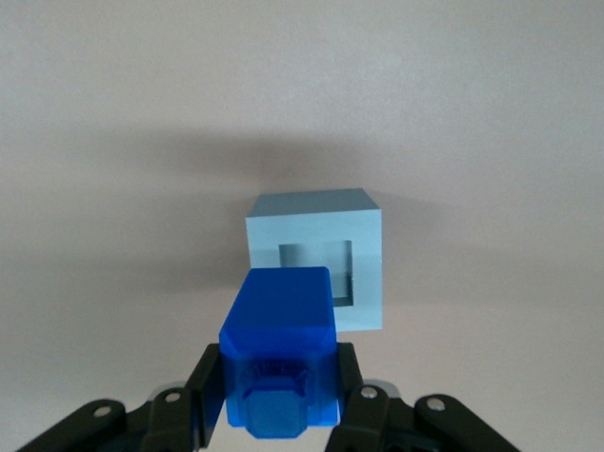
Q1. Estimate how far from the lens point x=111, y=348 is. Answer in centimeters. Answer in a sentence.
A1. Point x=111, y=348 appears at a camera distance of 36.1 cm.

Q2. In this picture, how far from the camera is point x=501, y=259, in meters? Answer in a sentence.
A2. Measured from the camera, point x=501, y=259 is 0.337 m away.

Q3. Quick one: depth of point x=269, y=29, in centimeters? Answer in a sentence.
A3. Point x=269, y=29 has a depth from the camera of 28.3 cm.

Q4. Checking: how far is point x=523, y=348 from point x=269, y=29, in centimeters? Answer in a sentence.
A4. The Euclidean distance from point x=523, y=348 to point x=269, y=29 measures 38.0 cm.

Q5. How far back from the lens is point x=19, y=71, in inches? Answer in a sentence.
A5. The camera sees point x=19, y=71 at a depth of 11.4 in.

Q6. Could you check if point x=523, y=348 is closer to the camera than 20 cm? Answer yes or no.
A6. No.

